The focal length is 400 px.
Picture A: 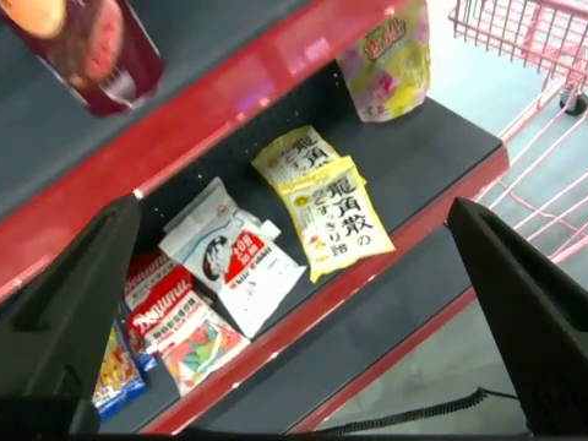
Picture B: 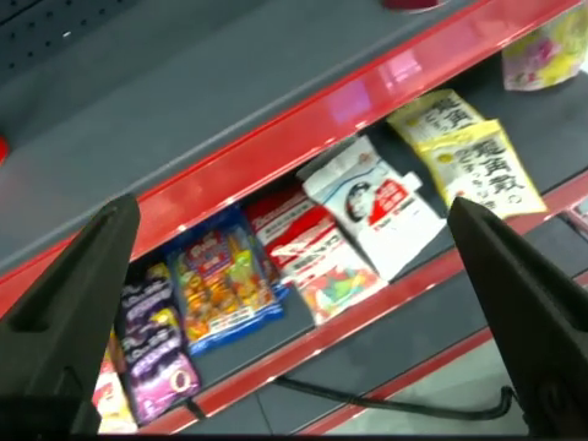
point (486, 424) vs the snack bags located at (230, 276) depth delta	25.1 cm
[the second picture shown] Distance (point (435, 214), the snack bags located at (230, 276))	34.8 cm
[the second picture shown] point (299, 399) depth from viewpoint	95.7 cm
